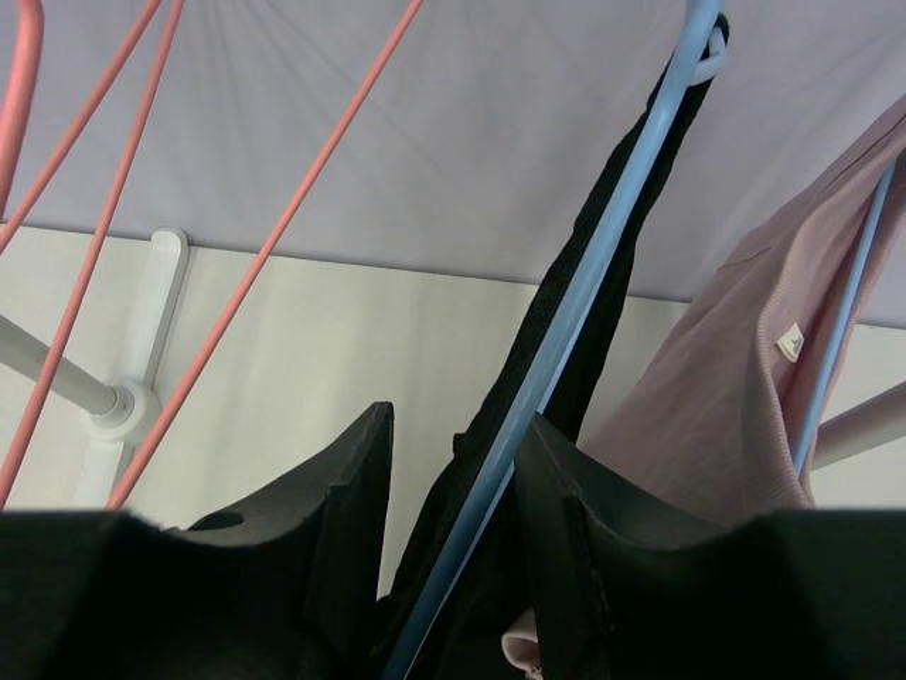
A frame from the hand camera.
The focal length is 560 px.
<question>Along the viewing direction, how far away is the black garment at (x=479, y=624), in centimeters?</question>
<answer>30.1 centimetres</answer>
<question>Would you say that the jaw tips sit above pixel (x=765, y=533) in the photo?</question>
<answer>yep</answer>
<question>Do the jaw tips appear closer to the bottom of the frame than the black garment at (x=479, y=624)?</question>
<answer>nope</answer>
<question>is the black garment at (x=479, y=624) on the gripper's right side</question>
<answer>yep</answer>
